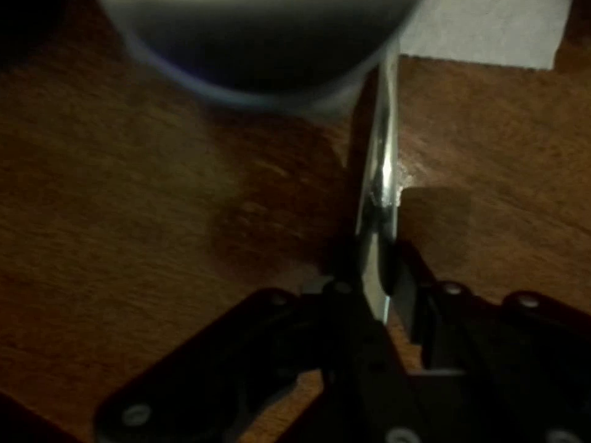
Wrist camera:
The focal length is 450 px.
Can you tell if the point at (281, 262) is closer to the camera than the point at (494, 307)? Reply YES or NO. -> NO.
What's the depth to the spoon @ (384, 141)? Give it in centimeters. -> About 15.8cm.
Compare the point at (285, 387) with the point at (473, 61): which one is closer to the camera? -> The point at (285, 387).
